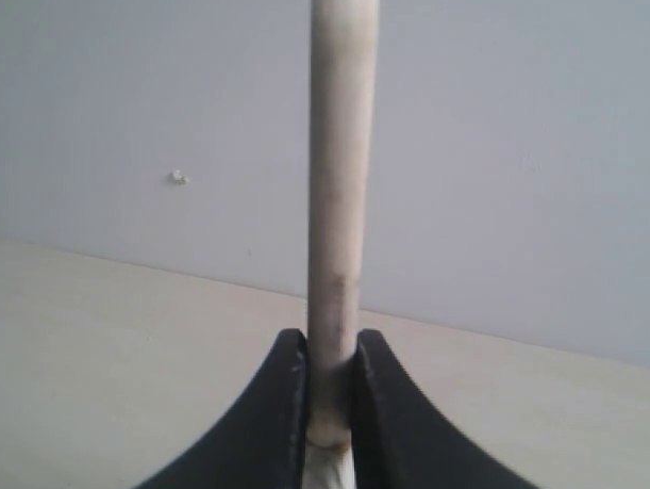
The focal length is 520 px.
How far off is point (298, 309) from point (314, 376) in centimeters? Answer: 46 centimetres
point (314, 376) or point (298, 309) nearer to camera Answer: Point (314, 376) sits closer.
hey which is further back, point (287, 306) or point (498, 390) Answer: Looks like point (287, 306).
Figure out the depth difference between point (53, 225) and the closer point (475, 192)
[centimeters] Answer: I'd say 24 centimetres.
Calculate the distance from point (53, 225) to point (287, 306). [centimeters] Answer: That's roughly 34 centimetres.
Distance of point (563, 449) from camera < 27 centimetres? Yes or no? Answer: no
